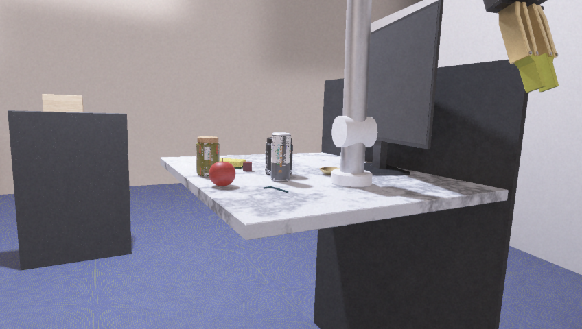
Question: Say the depth of the jar at pixel (206, 154). In mm, please.
Answer: 1003

Question: Estimate the camera's range to the monitor at pixel (403, 83). In mm, please.
Answer: 1042

Question: How far into the scene is the can at pixel (281, 157), counting from the camera (mm)?
Answer: 956

Question: Estimate, in the real 3D scene, the distance from the can at pixel (281, 157) to the jar at pixel (206, 154). In mm, please.
Answer: 217

Question: How far is the spot at pixel (458, 94) from where the picture was taken (mm)?
Answer: 1087

